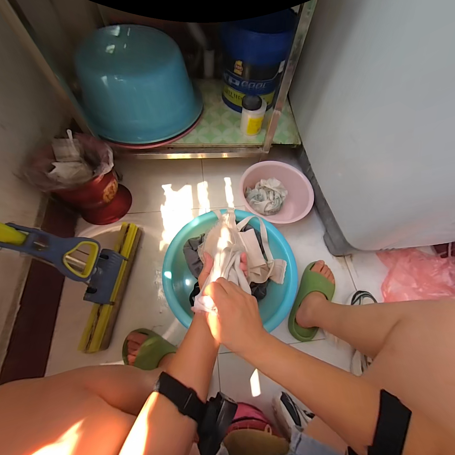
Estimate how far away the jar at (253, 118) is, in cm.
74.5
